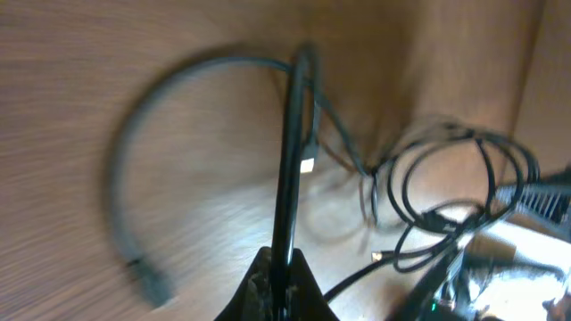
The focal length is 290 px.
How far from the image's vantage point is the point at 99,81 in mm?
142

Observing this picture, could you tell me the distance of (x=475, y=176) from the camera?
0.627 metres

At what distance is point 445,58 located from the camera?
39.5cm

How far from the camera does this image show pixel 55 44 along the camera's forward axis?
5.07 inches

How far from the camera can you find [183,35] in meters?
0.164

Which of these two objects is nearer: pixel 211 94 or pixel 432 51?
pixel 211 94

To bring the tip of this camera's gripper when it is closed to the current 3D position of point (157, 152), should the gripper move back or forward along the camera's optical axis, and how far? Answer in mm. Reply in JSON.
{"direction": "forward", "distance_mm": 73}

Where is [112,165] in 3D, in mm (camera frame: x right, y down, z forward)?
(-93, 2, 154)

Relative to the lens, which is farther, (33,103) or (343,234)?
(343,234)

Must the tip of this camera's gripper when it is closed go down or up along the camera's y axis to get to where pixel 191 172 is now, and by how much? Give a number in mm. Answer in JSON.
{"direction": "up", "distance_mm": 26}

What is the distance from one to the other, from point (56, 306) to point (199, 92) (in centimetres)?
13.9

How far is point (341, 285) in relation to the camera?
348 mm

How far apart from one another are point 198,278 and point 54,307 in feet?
0.268

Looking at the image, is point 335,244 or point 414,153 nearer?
point 335,244

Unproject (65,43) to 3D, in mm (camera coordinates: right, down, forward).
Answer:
(-101, -54, 131)

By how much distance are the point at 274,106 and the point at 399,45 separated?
0.181 m

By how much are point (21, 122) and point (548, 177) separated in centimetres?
46.7

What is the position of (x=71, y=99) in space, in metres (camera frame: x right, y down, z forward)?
(-0.102, -0.029, 0.137)

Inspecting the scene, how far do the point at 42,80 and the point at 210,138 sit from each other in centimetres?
8.8

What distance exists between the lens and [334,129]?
27.0 cm

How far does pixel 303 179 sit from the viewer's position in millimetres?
257

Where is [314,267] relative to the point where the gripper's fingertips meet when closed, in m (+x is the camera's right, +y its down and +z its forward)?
(0.030, 0.077, 0.206)

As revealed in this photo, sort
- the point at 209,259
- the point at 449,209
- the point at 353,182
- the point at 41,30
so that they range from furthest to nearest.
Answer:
the point at 449,209 → the point at 353,182 → the point at 209,259 → the point at 41,30

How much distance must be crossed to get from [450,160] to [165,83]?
0.485 metres

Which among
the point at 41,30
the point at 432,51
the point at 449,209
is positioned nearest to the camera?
the point at 41,30

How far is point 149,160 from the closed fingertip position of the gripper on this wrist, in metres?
0.111

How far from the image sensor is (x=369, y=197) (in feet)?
1.123
